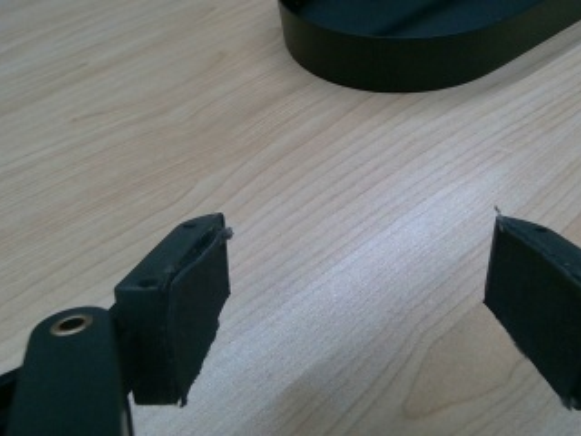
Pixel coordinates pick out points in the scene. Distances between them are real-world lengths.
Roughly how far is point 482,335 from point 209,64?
215 millimetres

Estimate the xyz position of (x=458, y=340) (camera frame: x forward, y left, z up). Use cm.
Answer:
(12.7, -5.6, -4.1)

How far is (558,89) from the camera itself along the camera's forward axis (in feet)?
0.62

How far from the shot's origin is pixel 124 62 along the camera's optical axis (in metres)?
0.27

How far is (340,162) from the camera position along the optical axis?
183 mm

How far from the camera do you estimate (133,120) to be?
22.6cm

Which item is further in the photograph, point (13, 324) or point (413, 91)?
point (413, 91)

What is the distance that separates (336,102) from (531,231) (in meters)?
0.14

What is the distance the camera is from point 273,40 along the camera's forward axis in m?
0.26

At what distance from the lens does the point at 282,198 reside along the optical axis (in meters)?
0.18

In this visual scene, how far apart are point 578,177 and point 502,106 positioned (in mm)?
52

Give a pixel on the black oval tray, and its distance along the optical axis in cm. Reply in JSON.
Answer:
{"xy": [425, 44], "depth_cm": 18.4}

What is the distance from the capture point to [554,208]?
0.15 m

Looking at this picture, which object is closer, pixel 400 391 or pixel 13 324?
pixel 400 391

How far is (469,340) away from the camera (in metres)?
0.13

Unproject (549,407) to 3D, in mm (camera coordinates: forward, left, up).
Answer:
(111, -77, -57)

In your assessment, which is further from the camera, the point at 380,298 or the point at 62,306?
the point at 62,306

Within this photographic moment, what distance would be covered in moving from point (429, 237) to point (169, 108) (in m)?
0.16
